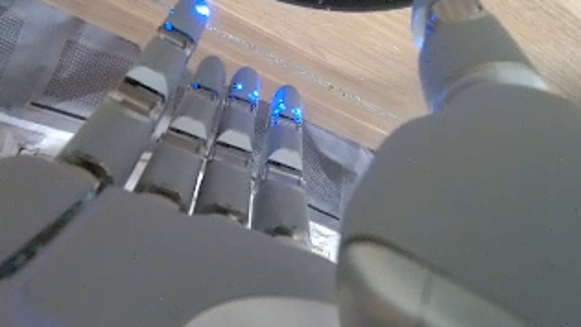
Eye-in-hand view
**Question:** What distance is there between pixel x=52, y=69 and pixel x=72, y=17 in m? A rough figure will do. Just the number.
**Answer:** 0.09

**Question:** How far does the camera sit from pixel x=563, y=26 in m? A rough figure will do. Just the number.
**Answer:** 0.30

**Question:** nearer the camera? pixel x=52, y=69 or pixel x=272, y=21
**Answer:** pixel x=272, y=21

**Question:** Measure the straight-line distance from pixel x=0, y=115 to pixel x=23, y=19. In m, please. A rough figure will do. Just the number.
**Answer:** 0.16

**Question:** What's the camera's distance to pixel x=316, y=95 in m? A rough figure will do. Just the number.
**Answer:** 0.68

